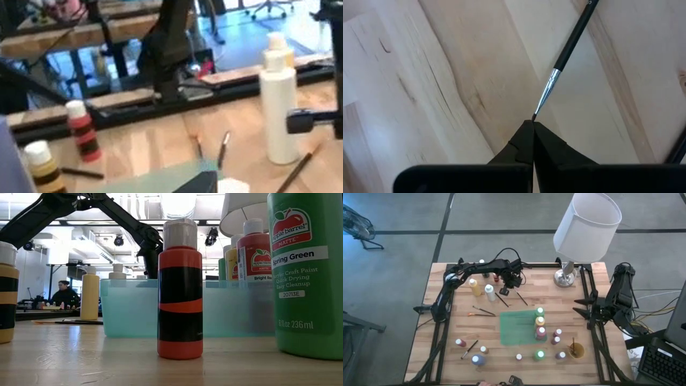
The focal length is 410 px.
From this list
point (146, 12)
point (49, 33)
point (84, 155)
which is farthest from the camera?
point (146, 12)

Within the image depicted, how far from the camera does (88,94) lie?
10.291ft

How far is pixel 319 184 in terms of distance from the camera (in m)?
0.52

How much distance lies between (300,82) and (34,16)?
1528 mm

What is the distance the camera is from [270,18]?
503.3cm

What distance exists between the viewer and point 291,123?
0.46 meters

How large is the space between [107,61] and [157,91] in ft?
8.52

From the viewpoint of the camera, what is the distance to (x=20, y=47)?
1.78 meters

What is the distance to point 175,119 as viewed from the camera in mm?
805

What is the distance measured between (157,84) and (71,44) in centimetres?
105.0

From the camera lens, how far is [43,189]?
0.57m

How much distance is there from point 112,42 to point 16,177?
1.27 metres

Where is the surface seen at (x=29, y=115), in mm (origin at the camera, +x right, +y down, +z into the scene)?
(-294, 42, 950)

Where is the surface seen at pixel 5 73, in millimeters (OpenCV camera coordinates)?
(-274, -37, 769)

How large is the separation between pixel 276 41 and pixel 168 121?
0.901ft

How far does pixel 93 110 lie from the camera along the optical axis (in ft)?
2.68

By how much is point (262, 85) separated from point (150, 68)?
30.7 centimetres

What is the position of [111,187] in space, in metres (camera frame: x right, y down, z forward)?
(-0.067, 0.106, 0.497)

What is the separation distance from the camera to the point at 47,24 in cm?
192.0

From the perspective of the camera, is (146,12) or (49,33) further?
(146,12)

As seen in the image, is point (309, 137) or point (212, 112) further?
point (212, 112)

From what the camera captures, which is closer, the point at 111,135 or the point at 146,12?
the point at 111,135

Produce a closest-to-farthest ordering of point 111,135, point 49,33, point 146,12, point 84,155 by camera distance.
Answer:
point 84,155 < point 111,135 < point 49,33 < point 146,12
